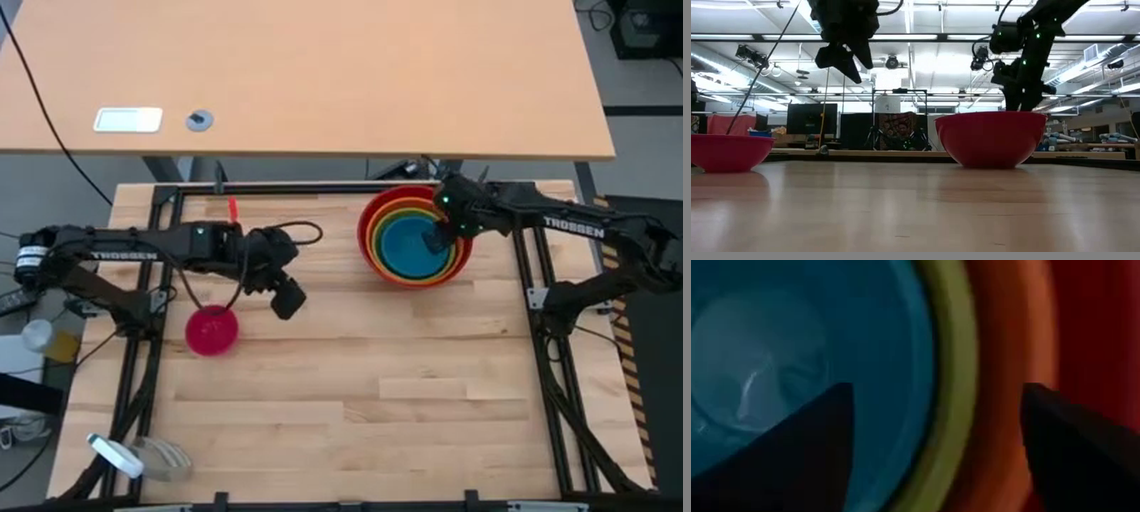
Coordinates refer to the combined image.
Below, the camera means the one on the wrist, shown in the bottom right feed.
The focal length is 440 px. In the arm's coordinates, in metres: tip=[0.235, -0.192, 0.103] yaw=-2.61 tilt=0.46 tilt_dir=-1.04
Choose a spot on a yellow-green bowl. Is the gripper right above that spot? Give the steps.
Yellow-green bowl: pixel (928, 284)
Where the gripper would land: (927, 392)
Gap right in the image ≈ 0.001 m
Gap up in the image ≈ 0.035 m
Image right, in the arm's axes = (cos(yaw), sin(yaw)) = (cos(-2.61), sin(-2.61)) = (-0.862, -0.507)
Image up, in the arm's axes = (-sin(yaw), cos(yaw)) = (0.507, -0.862)
Move = gap right × image right + gap up × image up = 0.001 × (-0.862, -0.507) + 0.035 × (0.507, -0.862) = (0.017, -0.031) m
New position = tip + move = (0.235, -0.192) + (0.017, -0.031) = (0.252, -0.223) m
Distance to move = √(0.017² + (-0.031)²) = 0.035 m
Lined up (within 0.02 m)? 0.035 ≥ 0.02, so no
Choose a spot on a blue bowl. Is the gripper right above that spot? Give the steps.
Blue bowl: pixel (703, 351)
Where the gripper would land: (927, 392)
Gap right in the image ≈ -0.096 m
Gap up in the image ≈ 0.015 m
Image right, in the arm's axes = (cos(yaw), sin(yaw)) = (cos(-2.61), sin(-2.61)) = (-0.862, -0.507)
Image up, in the arm's axes = (-sin(yaw), cos(yaw)) = (0.507, -0.862)
Move = gap right × image right + gap up × image up = -0.096 × (-0.862, -0.507) + 0.015 × (0.507, -0.862) = (0.090, 0.036) m
New position = tip + move = (0.235, -0.192) + (0.090, 0.036) = (0.325, -0.156) m
Distance to move = √(0.090² + 0.036²) = 0.097 m
Lined up (within 0.02 m)? 0.097 ≥ 0.02, so no
